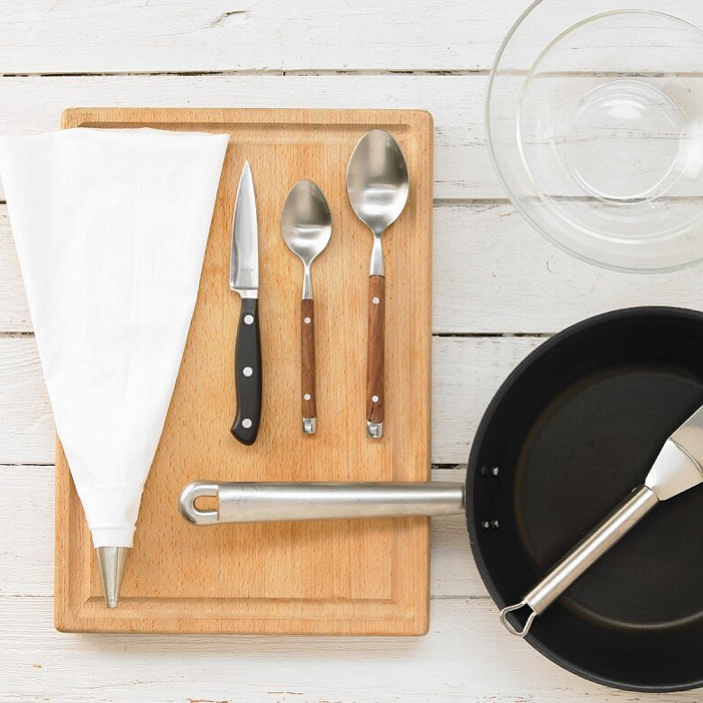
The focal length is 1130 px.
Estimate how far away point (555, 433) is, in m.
0.770
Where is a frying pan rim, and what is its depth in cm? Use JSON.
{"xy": [567, 338], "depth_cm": 73.6}
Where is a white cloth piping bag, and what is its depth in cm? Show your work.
Location: (109, 298)
Opposite edges: (109, 604), (114, 132)
Apparent size = √((114 − 109)² + (604 − 132)²) = 472 px
Physical size ≈ 31.4 cm
Distance from the camera = focal length × physical size / apparent size = 1130 × 31.4 / 472 = 75.2 cm
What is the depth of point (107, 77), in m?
0.791
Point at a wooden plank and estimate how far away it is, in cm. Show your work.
Location: (282, 445)
Opposite edges: (234, 632), (337, 112)
Apparent size = √((337 − 234)² + (632 − 112)²) = 530 px
Physical size ≈ 35.6 cm
Distance from the camera = focal length × physical size / apparent size = 1130 × 35.6 / 530 = 75.9 cm
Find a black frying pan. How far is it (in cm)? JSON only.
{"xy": [582, 471], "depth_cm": 76.7}
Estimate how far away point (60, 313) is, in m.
0.751
